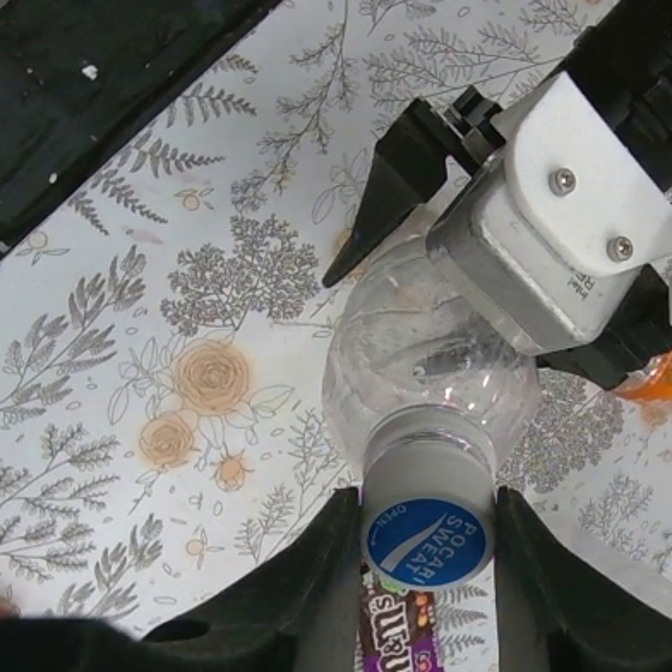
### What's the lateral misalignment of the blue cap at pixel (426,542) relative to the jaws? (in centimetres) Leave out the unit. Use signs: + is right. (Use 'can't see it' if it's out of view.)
-0.1

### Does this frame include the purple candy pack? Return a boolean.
True

